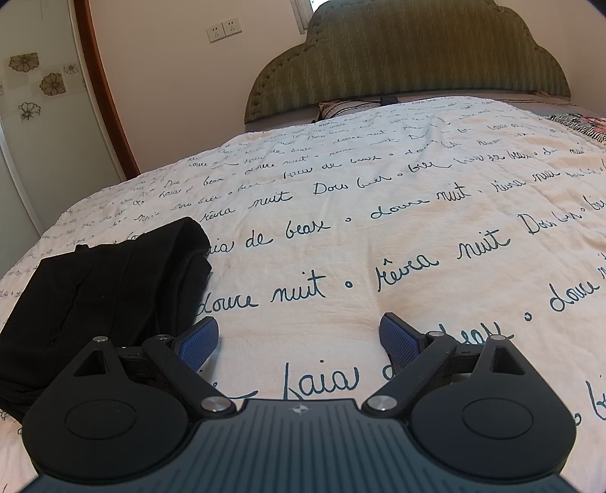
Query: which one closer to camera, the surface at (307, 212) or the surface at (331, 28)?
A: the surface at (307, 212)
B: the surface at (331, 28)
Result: A
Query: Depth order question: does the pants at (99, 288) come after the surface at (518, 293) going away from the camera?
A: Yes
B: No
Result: A
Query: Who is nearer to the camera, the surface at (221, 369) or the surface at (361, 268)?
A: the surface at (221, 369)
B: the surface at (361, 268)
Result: A
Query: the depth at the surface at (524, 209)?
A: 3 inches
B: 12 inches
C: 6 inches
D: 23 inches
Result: C
